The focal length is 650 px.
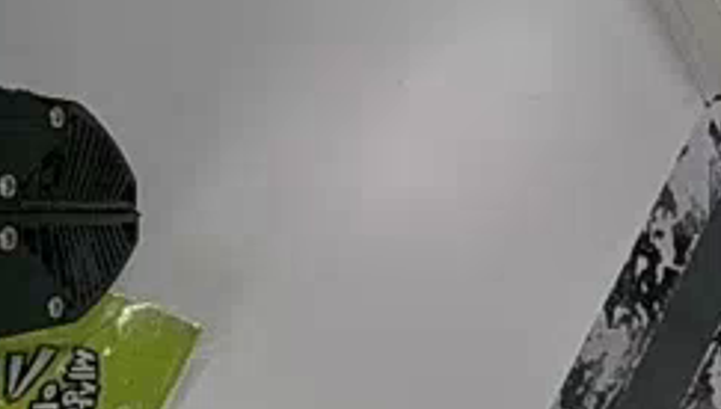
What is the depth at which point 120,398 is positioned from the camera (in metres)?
0.21

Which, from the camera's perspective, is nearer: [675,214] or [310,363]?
[310,363]

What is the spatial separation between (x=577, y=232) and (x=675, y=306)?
5.719 feet

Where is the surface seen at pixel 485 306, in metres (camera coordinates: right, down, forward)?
(0.066, 0.054, 0.344)

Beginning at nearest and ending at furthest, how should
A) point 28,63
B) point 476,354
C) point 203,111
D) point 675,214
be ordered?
point 28,63
point 203,111
point 476,354
point 675,214

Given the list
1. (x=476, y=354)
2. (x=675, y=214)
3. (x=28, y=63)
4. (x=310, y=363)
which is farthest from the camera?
(x=675, y=214)

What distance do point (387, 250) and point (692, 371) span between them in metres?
2.06

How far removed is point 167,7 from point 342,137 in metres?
0.09

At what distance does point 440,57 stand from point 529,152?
8.0cm

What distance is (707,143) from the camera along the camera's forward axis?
1871mm

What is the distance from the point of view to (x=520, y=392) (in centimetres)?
37.1

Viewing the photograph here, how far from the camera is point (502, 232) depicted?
0.34 metres

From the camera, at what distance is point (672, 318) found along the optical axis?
6.268ft

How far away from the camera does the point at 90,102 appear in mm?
218

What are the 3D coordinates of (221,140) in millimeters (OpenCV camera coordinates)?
(-54, -25, 247)

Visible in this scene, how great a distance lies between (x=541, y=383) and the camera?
0.38m

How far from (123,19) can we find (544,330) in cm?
28.0

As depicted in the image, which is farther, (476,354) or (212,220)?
(476,354)

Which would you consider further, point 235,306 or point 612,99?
point 612,99

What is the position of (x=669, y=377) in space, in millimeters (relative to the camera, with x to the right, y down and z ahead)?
(918, 519, 1947)

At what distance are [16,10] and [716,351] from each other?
232.6 centimetres

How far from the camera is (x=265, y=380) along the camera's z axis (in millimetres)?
274

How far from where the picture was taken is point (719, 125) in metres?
1.90
